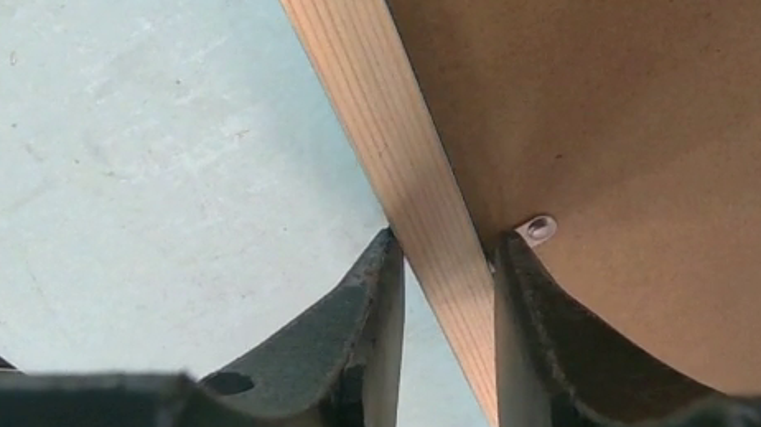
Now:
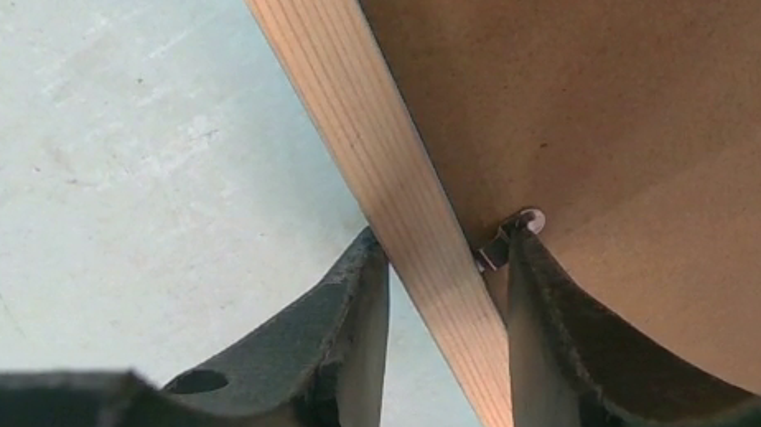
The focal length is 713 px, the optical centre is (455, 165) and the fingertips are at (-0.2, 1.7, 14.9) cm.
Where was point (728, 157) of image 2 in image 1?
[736, 178]
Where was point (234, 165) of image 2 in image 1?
[263, 163]
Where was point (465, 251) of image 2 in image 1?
[478, 253]
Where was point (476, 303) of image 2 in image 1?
[486, 302]
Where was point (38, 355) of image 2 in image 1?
[68, 335]
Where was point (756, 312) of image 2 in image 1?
[752, 323]
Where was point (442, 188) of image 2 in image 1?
[460, 195]
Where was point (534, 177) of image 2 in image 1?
[548, 185]
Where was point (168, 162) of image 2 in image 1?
[200, 158]
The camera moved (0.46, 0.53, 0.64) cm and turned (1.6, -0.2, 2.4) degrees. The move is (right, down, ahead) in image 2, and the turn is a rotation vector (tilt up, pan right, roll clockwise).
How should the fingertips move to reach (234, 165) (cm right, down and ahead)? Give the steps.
Same point in image 1: (263, 163)
Lens distortion: small
With the camera's turn undone = (263, 163) rotated by (-1.6, 0.2, -2.4) degrees = (266, 191)
Shift in x = 266 - 234 = 32 px
Pixels from centre = 266 - 455 = -189 px
Depth = (focal length * move right - pixels from centre * move ahead) / shift = (713 * 0.46 - (-189) * 0.64) / 32 = (327.98 - (-120.96)) / 32 = 448.94 / 32 = 14.0 cm
Right of the camera = (x - centre x) * depth / focal length = (234 - 455) * 14.0 / 713 = -4.3 cm
Down from the camera = (y - centre y) * depth / focal length = (165 - 165) * 14.0 / 713 = 0.0 cm
From the fingertips = (right, down, depth) - fingertips = (-4.3, 0.0, 14.0) - (-0.2, 1.7, 14.9) = (-4.1, -1.7, -0.9) cm
If I closed now, would that point be between the fingertips? maybe
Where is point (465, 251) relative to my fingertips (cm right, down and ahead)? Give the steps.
Same point in image 1: (478, 253)
Lens distortion: small
With the camera's turn undone = (478, 253) rotated by (-1.6, 0.2, -2.4) degrees = (485, 272)
Shift in y = 272 - 251 = 21 px
Pixels from centre = 272 - 165 = 107 px
Depth = (focal length * move down - pixels from centre * move ahead) / shift = (713 * 0.53 - 107 * 0.64) / 21 = (377.89 - 68.48) / 21 = 309.41 / 21 = 14.7 cm
Right of the camera = (x - centre x) * depth / focal length = (465 - 455) * 14.7 / 713 = 0.2 cm
Down from the camera = (y - centre y) * depth / focal length = (251 - 165) * 14.7 / 713 = 1.8 cm
From the fingertips = (right, down, depth) - fingertips = (0.2, 1.8, 14.7) - (-0.2, 1.7, 14.9) = (0.4, 0.1, -0.2) cm
If I closed now, would that point be between the fingertips? yes
